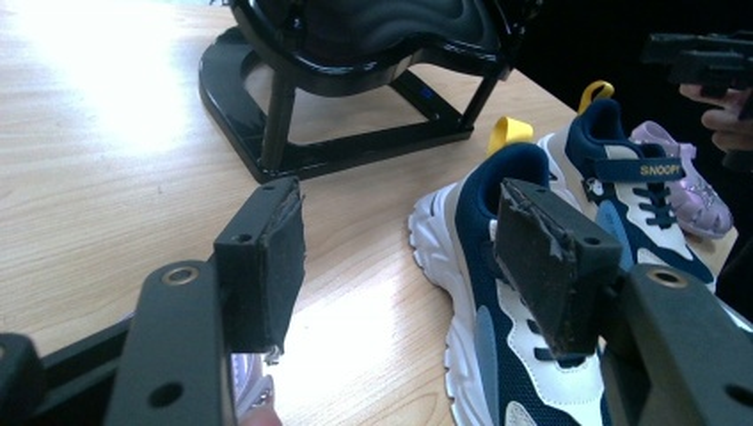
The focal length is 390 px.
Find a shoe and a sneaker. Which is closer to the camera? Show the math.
Shoe: at (514, 386), depth: about 19.6 cm
Sneaker: at (613, 173), depth: about 33.8 cm
Comparison: 19.6 < 33.8
Closer: shoe
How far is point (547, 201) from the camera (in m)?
0.09
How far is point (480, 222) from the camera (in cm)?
23.2
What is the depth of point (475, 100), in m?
0.42
